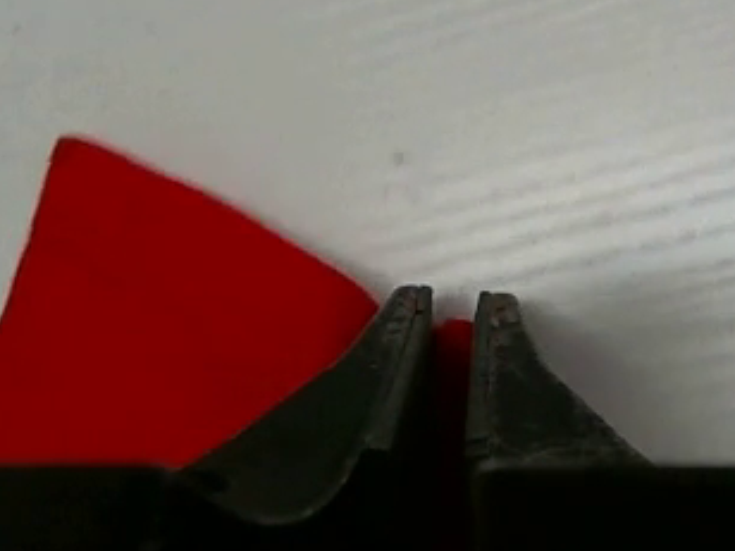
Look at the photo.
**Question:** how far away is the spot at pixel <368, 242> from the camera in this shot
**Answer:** 166 mm

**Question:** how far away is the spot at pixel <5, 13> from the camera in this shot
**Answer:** 189 mm

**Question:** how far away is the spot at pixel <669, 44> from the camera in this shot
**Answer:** 155 mm

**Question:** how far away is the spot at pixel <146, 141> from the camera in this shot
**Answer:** 179 mm

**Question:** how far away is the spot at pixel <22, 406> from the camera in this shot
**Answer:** 178 mm

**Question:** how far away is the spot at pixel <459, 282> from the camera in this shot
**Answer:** 162 mm

